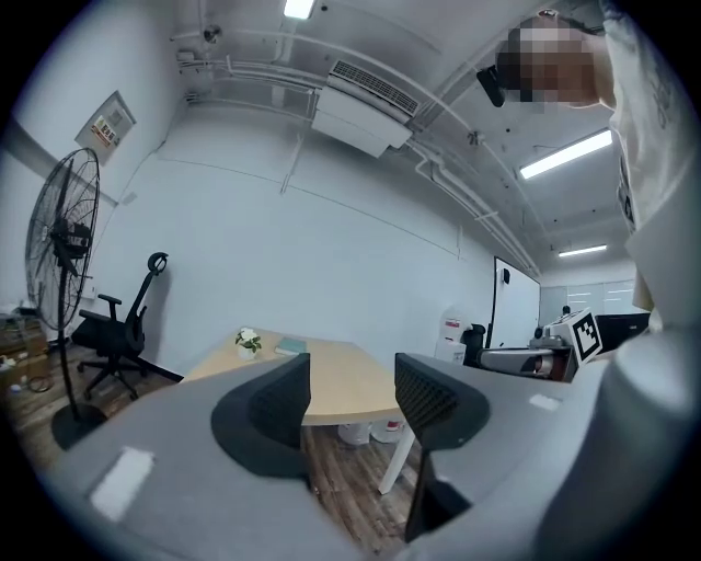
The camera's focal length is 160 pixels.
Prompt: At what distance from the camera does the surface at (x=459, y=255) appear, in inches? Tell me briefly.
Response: The camera is separated from the surface at (x=459, y=255) by 91.9 in.

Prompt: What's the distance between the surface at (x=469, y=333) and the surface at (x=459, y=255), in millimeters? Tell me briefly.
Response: Going straight from the surface at (x=469, y=333) to the surface at (x=459, y=255) covers 1225 mm.

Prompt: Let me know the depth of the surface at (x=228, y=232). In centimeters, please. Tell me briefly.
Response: Relative to the camera, the surface at (x=228, y=232) sits at a depth of 122.1 cm.

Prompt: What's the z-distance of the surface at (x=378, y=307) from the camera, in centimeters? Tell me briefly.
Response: From where the picture was taken, the surface at (x=378, y=307) is about 170.7 cm away.

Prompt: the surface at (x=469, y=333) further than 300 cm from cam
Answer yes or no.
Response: No

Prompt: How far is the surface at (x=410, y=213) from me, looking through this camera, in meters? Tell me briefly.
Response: Relative to the camera, the surface at (x=410, y=213) sits at a depth of 2.003 m.

